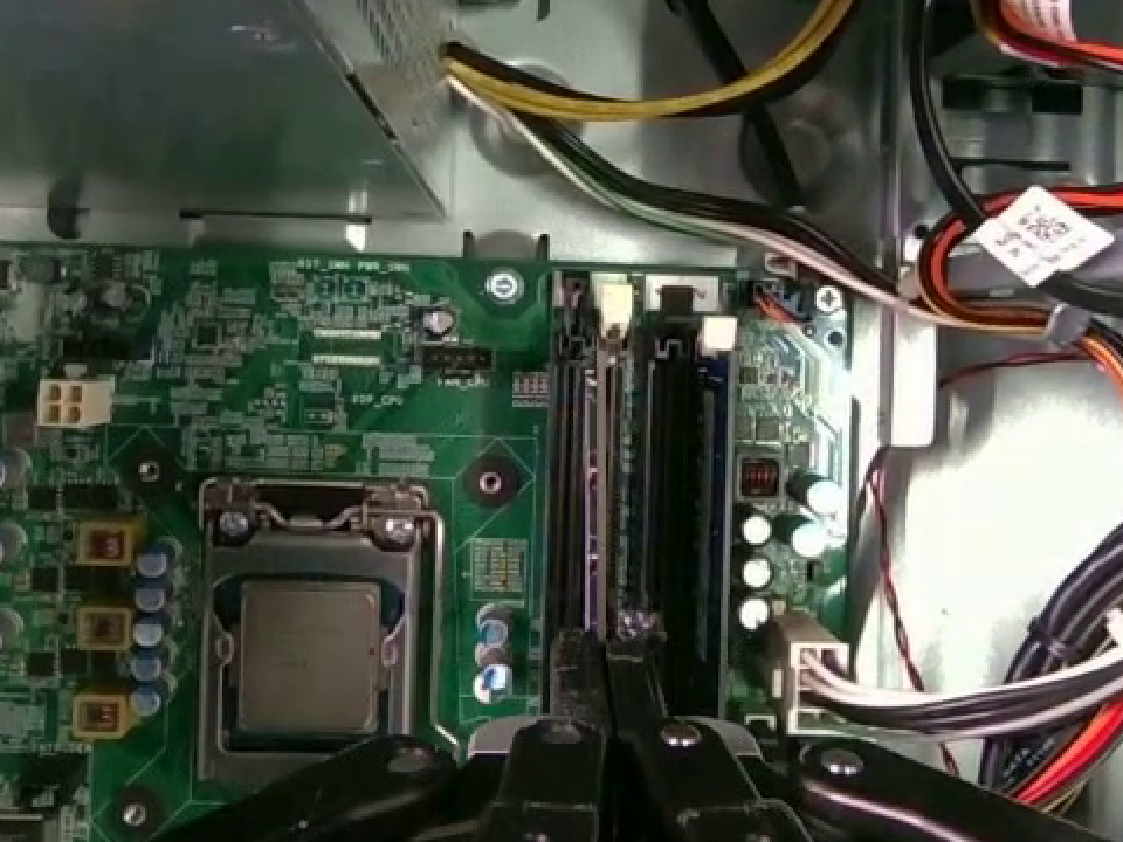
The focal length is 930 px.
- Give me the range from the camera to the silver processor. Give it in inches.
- roughly 7.8 inches
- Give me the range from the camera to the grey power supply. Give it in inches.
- roughly 2.9 inches
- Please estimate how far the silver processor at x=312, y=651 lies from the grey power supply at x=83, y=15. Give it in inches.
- roughly 6.2 inches
